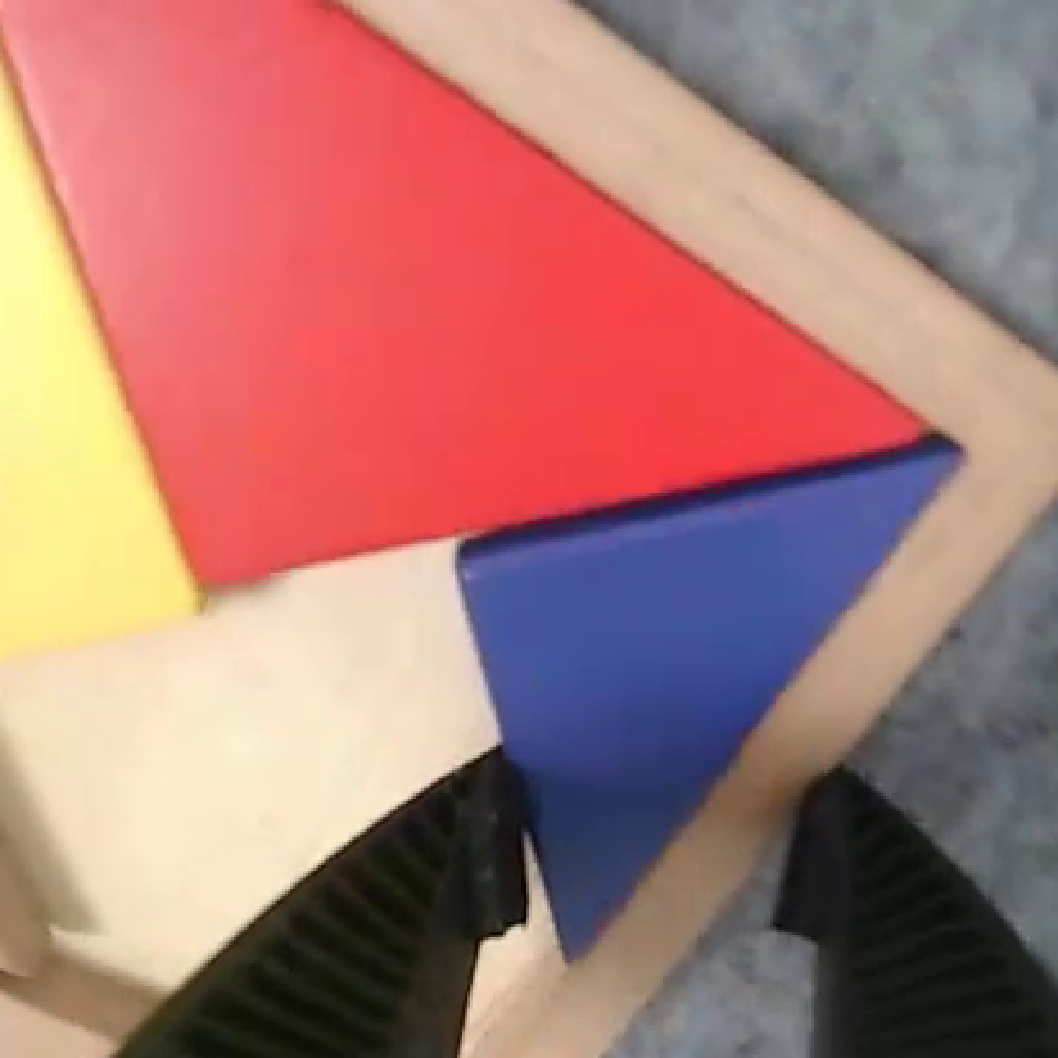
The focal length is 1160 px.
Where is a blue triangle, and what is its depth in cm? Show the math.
Position in the image: (671, 620)
Edges: (530, 527), (767, 707)
Apparent size = sqrt((767 - 530)^2 + (707 - 527)^2) = 298 px
True size ≈ 3.1 cm
Depth = focal length * true size / apparent size = 1160 * 3.1 / 298 = 12.1 cm
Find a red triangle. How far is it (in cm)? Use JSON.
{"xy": [417, 309], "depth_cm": 10.6}
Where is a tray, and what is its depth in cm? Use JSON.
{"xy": [1018, 432], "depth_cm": 11.2}
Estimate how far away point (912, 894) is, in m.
0.104
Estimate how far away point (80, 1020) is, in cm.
13.2
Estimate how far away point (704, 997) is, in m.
0.141
